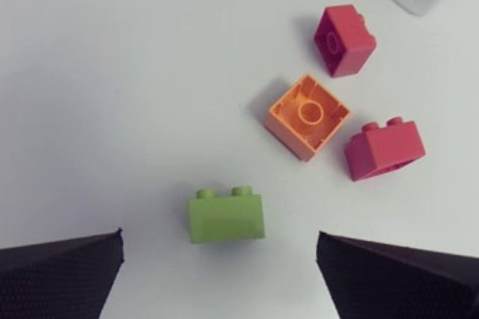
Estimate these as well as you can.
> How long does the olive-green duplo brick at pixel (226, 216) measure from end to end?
about 3.1cm
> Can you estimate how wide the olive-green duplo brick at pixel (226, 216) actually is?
about 1.9cm
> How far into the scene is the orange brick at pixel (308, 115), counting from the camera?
about 16.5cm
